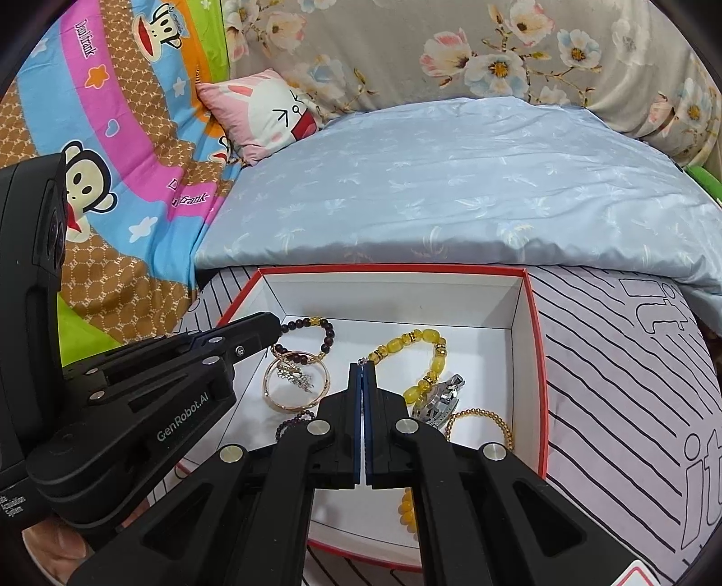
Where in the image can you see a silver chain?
(297,378)

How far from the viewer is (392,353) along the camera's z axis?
0.227 m

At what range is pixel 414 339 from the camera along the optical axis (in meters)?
0.228

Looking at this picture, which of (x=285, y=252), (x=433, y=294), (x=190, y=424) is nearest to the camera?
(x=190, y=424)

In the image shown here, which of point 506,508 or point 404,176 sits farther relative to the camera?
point 404,176

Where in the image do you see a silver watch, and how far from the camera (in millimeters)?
[440, 397], 178 millimeters

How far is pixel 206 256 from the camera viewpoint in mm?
379

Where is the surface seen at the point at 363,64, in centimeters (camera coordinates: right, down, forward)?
(0.3, -81.9, 69.6)

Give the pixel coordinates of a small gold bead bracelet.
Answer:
[488,419]

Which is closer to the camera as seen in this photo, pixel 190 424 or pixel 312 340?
pixel 190 424

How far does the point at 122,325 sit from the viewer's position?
12.75 inches

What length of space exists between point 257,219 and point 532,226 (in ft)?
1.244

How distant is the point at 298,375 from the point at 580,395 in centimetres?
23.2

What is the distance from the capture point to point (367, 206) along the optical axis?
34.8 cm

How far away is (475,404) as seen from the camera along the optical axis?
0.590 ft

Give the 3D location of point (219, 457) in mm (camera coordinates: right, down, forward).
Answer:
(-39, 42, 61)

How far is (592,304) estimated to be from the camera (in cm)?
20.1

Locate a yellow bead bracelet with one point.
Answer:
(424, 352)

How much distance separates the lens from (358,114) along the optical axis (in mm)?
845

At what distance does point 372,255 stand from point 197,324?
0.241m
